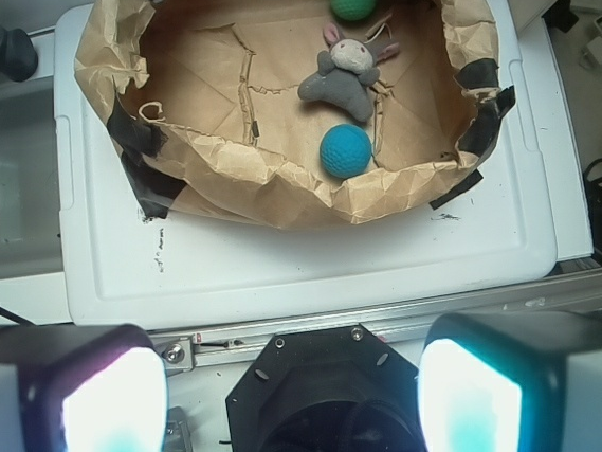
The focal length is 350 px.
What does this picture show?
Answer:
It shows a view from a gripper over an open brown paper bag that has a grey soft toy and a couple of balls inside, resting on a white plastic surface.
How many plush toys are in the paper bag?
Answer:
There is one plush toy in the bag.
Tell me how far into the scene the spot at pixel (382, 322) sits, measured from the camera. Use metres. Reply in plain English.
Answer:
In camera coordinates, the spot at pixel (382, 322) has a depth of 0.28 meters.
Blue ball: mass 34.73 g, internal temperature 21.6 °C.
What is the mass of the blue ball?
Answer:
The blue ball has a mass of 34.73 g.
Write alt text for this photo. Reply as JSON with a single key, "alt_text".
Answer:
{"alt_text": "A torn brown paper bag with black tape on it, holding a soft toy and textured balls, on a white plastic lid, seen from above a gripper."}
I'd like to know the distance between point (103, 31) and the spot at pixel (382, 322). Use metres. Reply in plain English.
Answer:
As the crow flies, point (103, 31) to the spot at pixel (382, 322) is 0.28 meters.
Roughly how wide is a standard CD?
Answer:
About 12 centimetres.
